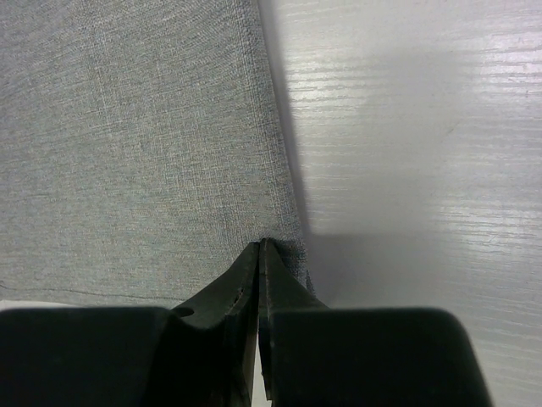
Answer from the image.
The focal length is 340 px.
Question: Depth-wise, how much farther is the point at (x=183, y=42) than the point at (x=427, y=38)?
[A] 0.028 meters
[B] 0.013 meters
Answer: [A]

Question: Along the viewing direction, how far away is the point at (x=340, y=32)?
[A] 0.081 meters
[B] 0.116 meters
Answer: [B]

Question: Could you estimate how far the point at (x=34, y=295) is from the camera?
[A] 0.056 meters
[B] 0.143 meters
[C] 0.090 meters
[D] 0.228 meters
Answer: [D]

